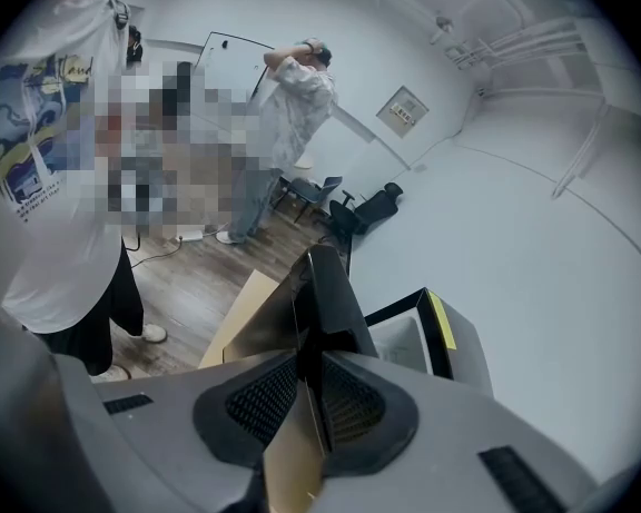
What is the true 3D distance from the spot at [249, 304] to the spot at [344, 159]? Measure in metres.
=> Estimated: 2.443 metres.
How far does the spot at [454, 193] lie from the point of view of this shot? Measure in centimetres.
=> Looks like 132.4 centimetres.
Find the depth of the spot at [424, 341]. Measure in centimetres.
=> The spot at [424, 341] sits about 17.7 centimetres away.
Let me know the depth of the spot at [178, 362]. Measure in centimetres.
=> 71.9 centimetres from the camera.
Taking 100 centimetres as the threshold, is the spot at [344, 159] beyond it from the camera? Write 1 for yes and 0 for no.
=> 1
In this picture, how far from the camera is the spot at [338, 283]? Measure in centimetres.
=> Its depth is about 11.6 centimetres.
